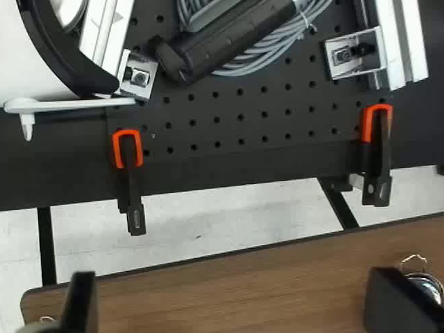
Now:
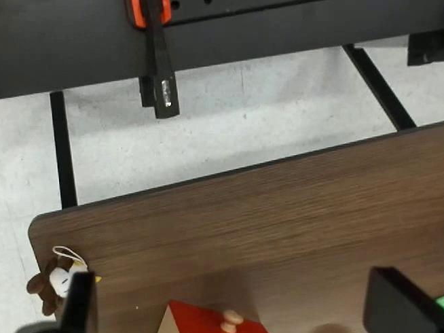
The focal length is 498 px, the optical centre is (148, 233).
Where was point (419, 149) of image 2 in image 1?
[332, 250]
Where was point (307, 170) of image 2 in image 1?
[244, 263]
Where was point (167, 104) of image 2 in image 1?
[137, 226]
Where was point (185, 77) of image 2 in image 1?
hidden
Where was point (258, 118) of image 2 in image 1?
hidden
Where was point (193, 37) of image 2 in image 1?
[158, 173]
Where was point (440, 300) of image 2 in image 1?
out of view
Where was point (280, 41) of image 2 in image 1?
[222, 178]
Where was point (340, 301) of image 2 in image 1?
out of view
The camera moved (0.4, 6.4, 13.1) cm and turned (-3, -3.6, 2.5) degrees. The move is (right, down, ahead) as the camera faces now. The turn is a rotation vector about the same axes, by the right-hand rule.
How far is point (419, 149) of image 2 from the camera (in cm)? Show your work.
Match in image 1: (332, 250)
Lens distortion: small
Corrected for the turn = (332, 250) rotated by (3, 3.6, -2.5) degrees = (368, 215)
Parallax in y = 215 - 149 = 66 px
Pixels from centre = 215 - 233 = -18 px
Depth = (focal length * move down - pixels from centre * move ahead) / parallax = (498 * 6.4 - (-18) * 13.1) / 66 = (3187.2 - (-235.8)) / 66 = 3423 / 66 = 51.9 cm
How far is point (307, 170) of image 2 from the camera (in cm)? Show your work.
Match in image 1: (244, 263)
Lens distortion: small
Corrected for the turn = (244, 263) rotated by (3, 3.6, -2.5) degrees = (277, 232)
Parallax in y = 232 - 170 = 62 px
Pixels from centre = 232 - 233 = -1 px
Depth = (focal length * move down - pixels from centre * move ahead) / parallax = (498 * 6.4 - (-1) * 13.1) / 62 = (3187.2 - (-13.1)) / 62 = 3200.3 / 62 = 51.6 cm
